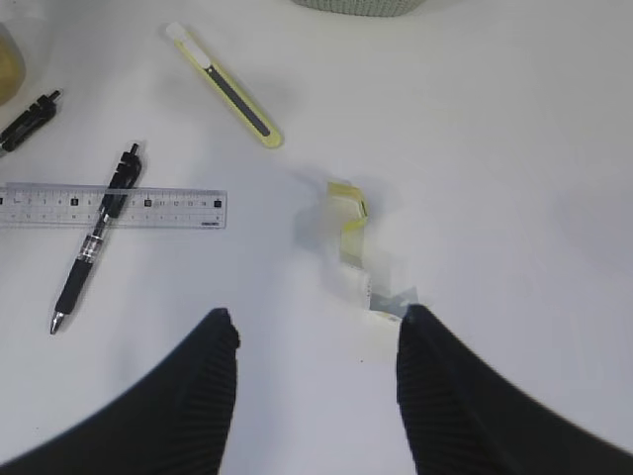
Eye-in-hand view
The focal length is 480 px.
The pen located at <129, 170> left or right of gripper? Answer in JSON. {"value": "left"}
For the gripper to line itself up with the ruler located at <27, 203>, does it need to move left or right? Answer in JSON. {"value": "left"}
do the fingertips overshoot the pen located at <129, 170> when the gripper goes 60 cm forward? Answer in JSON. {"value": true}
